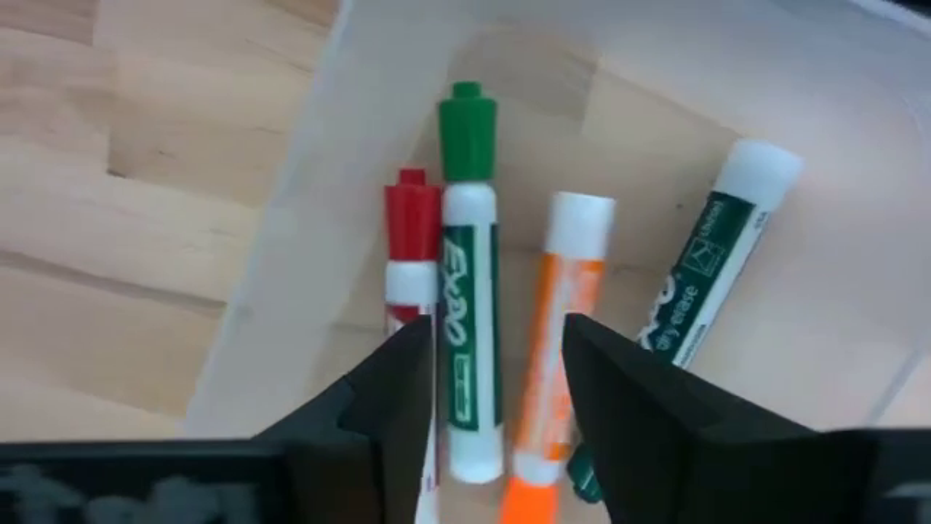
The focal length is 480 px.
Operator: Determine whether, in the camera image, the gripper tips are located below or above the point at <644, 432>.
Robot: In the camera image, the gripper tips are above the point at <644, 432>.
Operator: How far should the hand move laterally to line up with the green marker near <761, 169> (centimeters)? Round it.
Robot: Around 7 cm to the right.
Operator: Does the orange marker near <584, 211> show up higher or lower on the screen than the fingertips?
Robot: In the frame, the orange marker near <584, 211> appears higher than the fingertips.
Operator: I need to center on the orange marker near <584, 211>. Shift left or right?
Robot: Right.
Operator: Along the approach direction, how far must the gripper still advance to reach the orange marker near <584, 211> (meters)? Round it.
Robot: Around 0.04 m forward.
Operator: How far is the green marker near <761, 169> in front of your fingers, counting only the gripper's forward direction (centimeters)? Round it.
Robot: 4 cm more.
